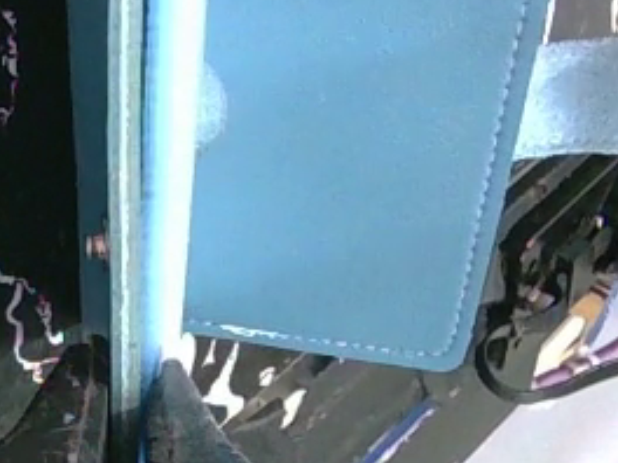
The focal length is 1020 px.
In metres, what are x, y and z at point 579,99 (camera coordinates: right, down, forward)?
(0.048, -0.024, 0.196)

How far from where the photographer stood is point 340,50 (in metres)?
0.18

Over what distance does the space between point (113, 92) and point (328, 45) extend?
8.2cm

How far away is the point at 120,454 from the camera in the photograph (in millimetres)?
120

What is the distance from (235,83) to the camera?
7.32 inches

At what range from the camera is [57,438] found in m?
0.10

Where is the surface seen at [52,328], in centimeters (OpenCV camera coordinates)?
(-5.3, 2.0, 20.2)

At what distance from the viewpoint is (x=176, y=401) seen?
12.0 centimetres

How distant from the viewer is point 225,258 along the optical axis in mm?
203

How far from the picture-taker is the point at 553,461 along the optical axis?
0.59m

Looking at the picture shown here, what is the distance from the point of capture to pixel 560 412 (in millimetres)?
561

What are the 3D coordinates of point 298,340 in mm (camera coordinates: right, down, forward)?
(-3, 22, 210)

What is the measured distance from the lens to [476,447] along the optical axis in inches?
18.13
